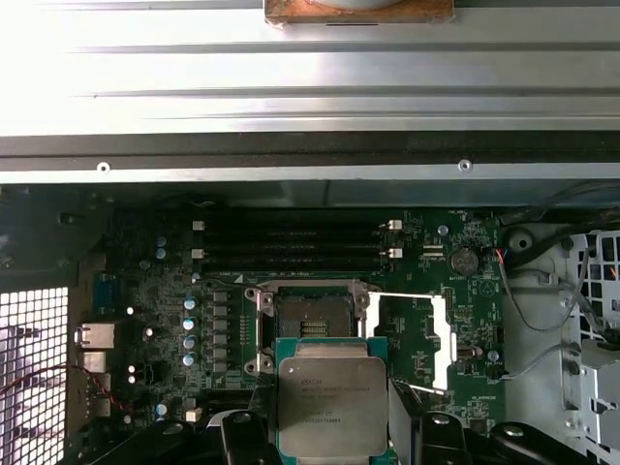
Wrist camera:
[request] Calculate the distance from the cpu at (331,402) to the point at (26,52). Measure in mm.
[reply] About 373 millimetres.
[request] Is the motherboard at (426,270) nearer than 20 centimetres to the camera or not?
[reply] no
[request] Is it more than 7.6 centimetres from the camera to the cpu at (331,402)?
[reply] yes
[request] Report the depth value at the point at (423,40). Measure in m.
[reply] The camera is 0.316 metres from the point at (423,40).
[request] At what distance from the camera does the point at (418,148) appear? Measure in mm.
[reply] 144 millimetres from the camera.
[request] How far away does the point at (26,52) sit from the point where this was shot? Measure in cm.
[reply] 31.9 centimetres.
